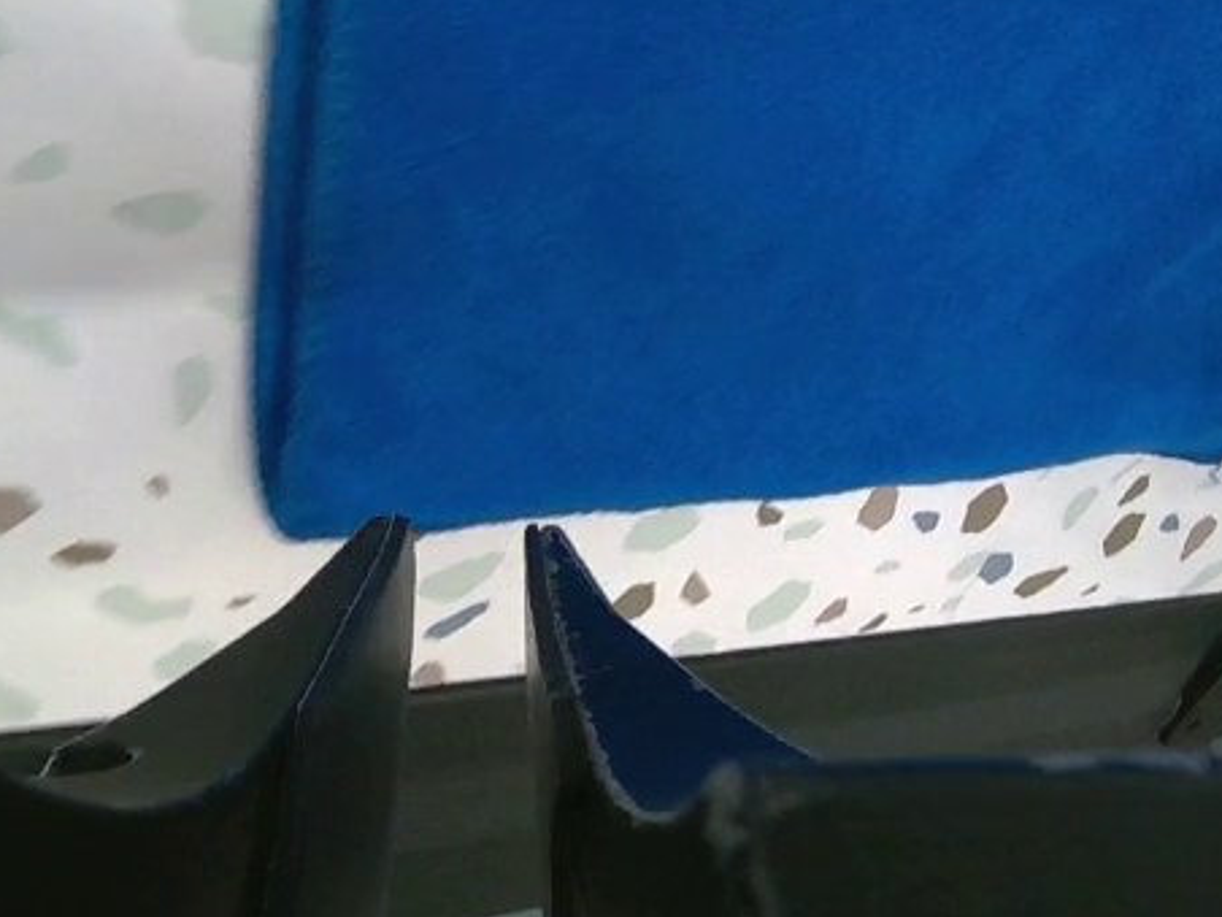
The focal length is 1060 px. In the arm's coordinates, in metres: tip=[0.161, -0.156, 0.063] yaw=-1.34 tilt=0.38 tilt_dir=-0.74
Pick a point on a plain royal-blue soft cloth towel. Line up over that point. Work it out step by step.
Plain royal-blue soft cloth towel: pixel (815, 98)
Where the gripper would land: (378, 325)
Offset right in the picture: about 0.082 m
Offset up in the picture: about 0.034 m
Picture right, in the arm's axes = (cos(yaw), sin(yaw)) = (cos(-1.34), sin(-1.34)) = (0.229, -0.973)
Picture up, in the arm's axes = (-sin(yaw), cos(yaw)) = (0.973, 0.229)
Move = offset right * picture right + offset up * picture up = 0.082 * (0.229, -0.973) + 0.034 * (0.973, 0.229) = (0.052, -0.072) m
New position = tip + move = (0.161, -0.156) + (0.052, -0.072) = (0.213, -0.228) m
Distance to move = sqrt(0.052^2 + (-0.072)^2) = 0.089 m
Already lined up (within 0.02 m)? 0.089 >= 0.02, so no
